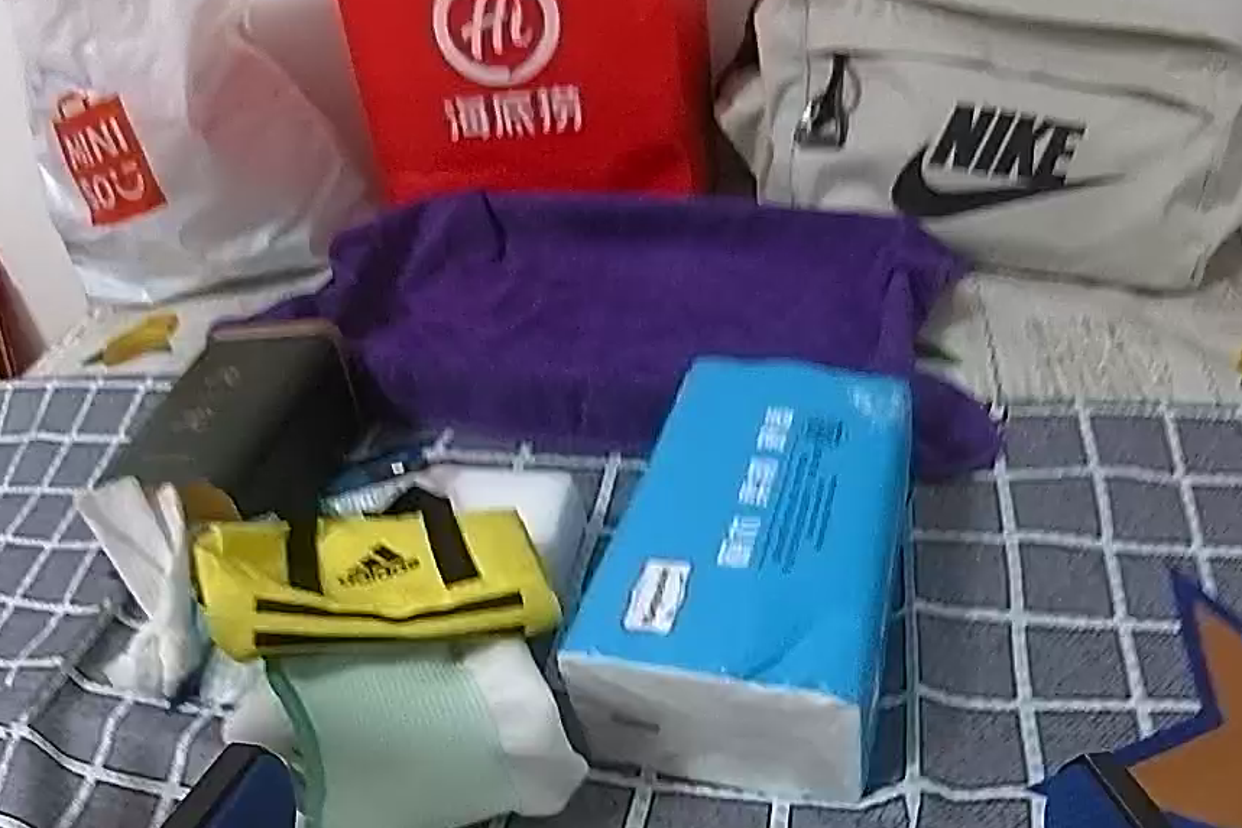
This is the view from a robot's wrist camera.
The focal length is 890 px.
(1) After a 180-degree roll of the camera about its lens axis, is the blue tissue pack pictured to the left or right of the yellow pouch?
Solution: left
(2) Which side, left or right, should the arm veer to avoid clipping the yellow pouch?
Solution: right
